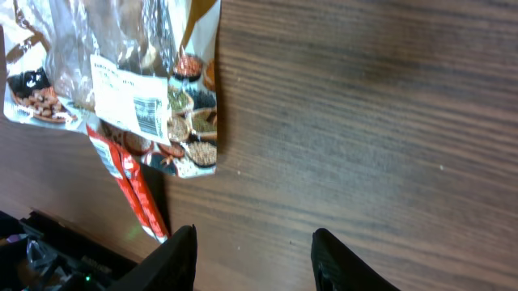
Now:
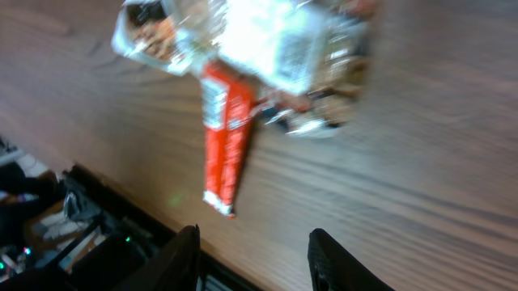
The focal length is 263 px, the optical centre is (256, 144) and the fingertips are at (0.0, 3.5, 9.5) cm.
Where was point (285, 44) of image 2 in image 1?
[140, 105]
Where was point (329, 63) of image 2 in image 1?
[182, 116]
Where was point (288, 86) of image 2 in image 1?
[158, 139]
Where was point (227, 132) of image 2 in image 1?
[128, 179]
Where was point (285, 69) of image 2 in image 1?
[149, 125]
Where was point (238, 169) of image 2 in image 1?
[151, 207]
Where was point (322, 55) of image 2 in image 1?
[173, 111]
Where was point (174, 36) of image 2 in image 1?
[60, 101]
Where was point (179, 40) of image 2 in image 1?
[65, 104]
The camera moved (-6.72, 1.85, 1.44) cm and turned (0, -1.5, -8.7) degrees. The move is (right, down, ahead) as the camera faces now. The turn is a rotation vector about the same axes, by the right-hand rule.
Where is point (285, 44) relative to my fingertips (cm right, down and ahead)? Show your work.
Match in image 1: (140, 105)
Lens distortion: small
With the camera's turn undone = (140, 105) rotated by (0, 1.5, 8.7) degrees = (155, 89)
Disparity in x = 155 - 285 = -130 px
Pixels from centre = 155 - 256 = -101 px
Depth = (focal length * move right - pixels from centre * move ahead) / disparity = (263 * (-6.72) - (-101) * 1.44) / (-130) = (-1767.36 - (-145.44)) / (-130) = -1621.92 / (-130) = 12.5 cm
Right of the camera = (x - centre x) * depth / focal length = (285 - 256) * 12.5 / 263 = 1.4 cm
Down from the camera = (y - centre y) * depth / focal length = (44 - 144) * 12.5 / 263 = -4.8 cm
From the fingertips = (right, down, depth) - fingertips = (1.4, -4.8, 12.5) - (0.0, 3.5, 9.5) = (1.4, -8.3, 3.0) cm
Is that point where the fingertips would close? no
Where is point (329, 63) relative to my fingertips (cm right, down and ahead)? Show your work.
Match in image 1: (182, 116)
Lens distortion: small
With the camera's turn undone = (182, 116) rotated by (0, 1.5, 8.7) degrees = (194, 106)
Disparity in x = 194 - 329 = -135 px
Pixels from centre = 194 - 256 = -62 px
Depth = (focal length * move right - pixels from centre * move ahead) / disparity = (263 * (-6.72) - (-62) * 1.44) / (-135) = (-1767.36 - (-89.28)) / (-135) = -1678.08 / (-135) = 12.4 cm
Right of the camera = (x - centre x) * depth / focal length = (329 - 256) * 12.4 / 263 = 3.4 cm
Down from the camera = (y - centre y) * depth / focal length = (63 - 144) * 12.4 / 263 = -3.8 cm
From the fingertips = (right, down, depth) - fingertips = (3.4, -3.8, 12.4) - (0.0, 3.5, 9.5) = (3.4, -7.3, 2.9) cm
Is that point where the fingertips would close? no
